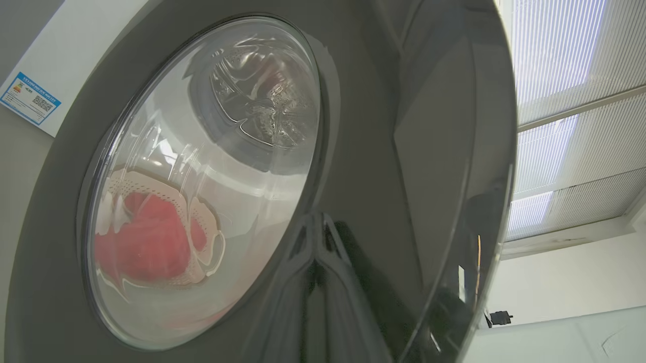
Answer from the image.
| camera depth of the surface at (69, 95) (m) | 0.394 |
